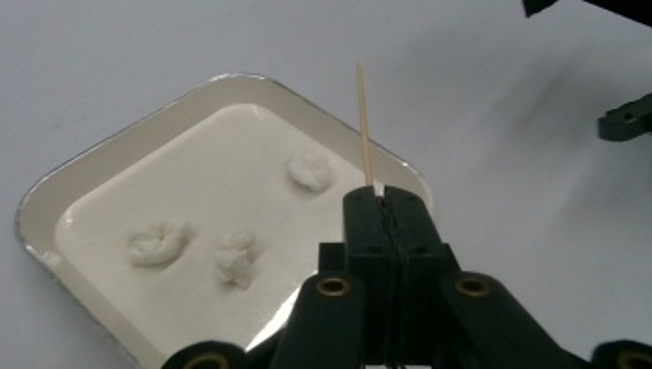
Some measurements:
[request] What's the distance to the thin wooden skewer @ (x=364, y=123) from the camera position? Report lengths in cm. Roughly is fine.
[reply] I'd estimate 23 cm.
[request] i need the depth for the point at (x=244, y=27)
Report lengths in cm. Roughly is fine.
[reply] It's 31 cm away.
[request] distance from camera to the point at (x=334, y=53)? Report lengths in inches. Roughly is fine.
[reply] 12 in from the camera.
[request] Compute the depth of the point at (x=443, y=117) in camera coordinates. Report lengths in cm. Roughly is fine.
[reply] Depth: 27 cm.
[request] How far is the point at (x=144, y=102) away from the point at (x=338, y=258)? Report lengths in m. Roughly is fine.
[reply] 0.21 m
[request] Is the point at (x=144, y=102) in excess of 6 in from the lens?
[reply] Yes
